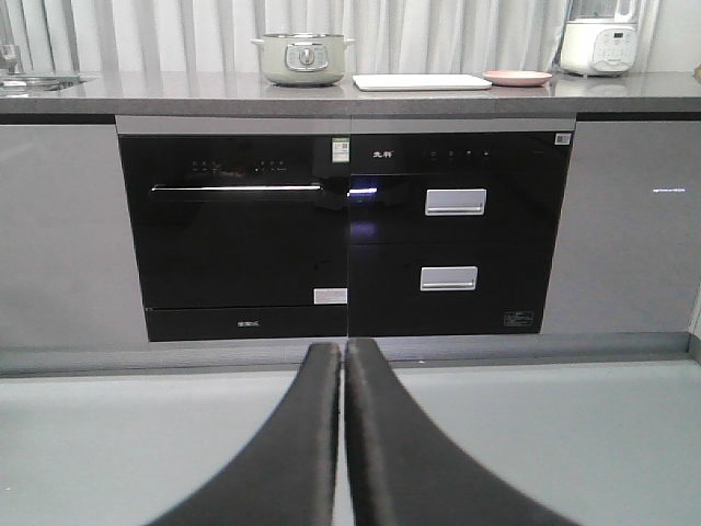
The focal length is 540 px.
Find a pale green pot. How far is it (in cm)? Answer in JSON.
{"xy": [302, 58], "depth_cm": 149.7}
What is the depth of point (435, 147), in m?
1.433
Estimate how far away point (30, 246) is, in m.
1.463
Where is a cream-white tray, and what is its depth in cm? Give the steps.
Location: (421, 81)
Opposite edges: (354, 83), (491, 83)
Apparent span = 491 - 354 = 137 px
Real span ~ 38.5 cm
Distance from the camera = focal length * real span / apparent span = 540 * 38.5 / 137 = 151.8 cm
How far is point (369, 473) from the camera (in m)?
0.074
